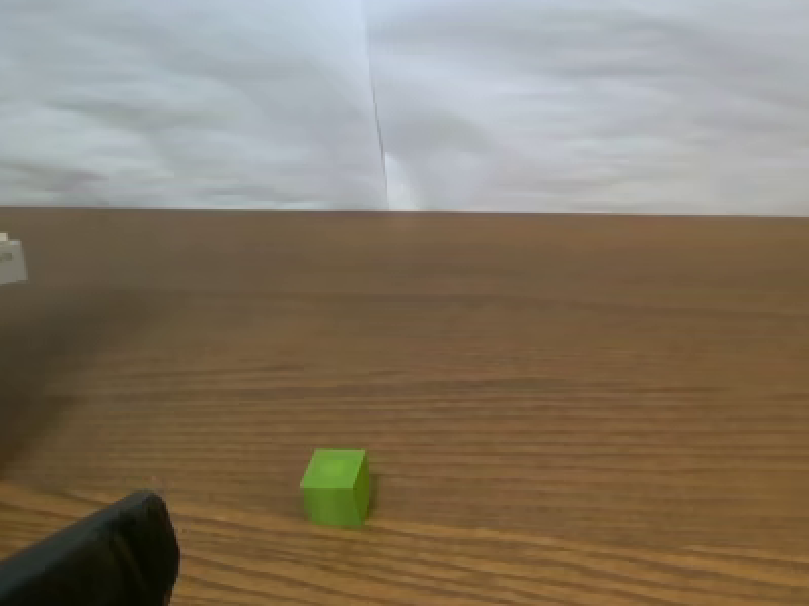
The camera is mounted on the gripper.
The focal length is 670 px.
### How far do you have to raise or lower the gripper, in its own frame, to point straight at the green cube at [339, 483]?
14.4 centimeters down

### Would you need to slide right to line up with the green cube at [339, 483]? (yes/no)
no

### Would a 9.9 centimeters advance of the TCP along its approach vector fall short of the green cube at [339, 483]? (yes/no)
yes

